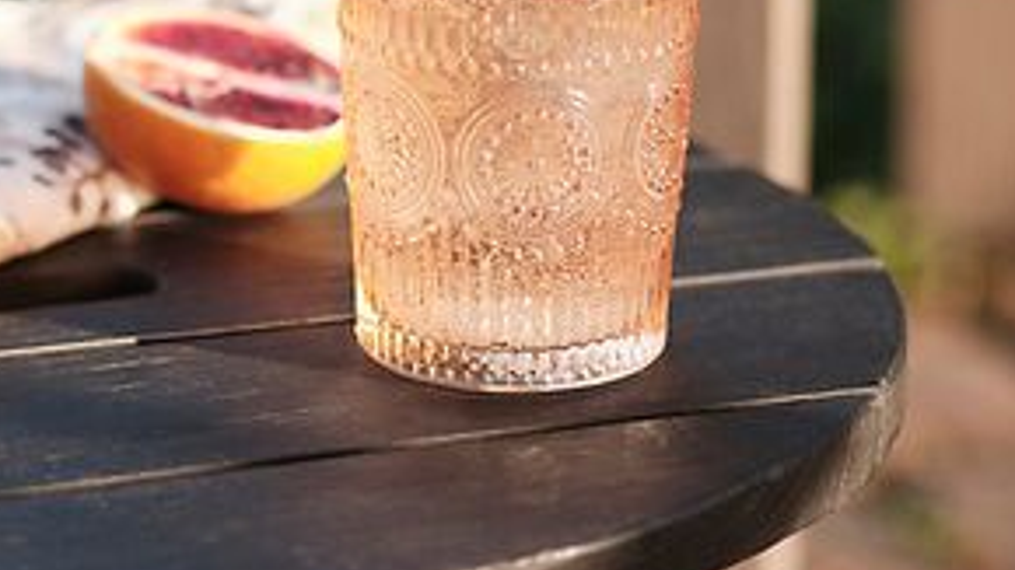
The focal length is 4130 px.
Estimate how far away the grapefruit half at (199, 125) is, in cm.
193.5
